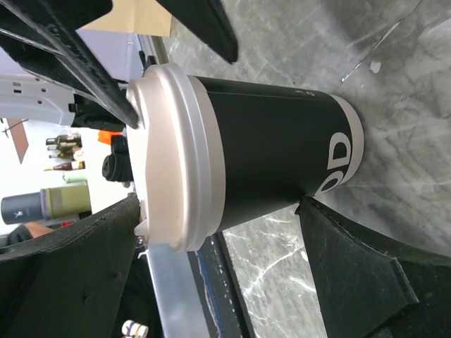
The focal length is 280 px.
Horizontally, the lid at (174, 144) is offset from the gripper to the left.
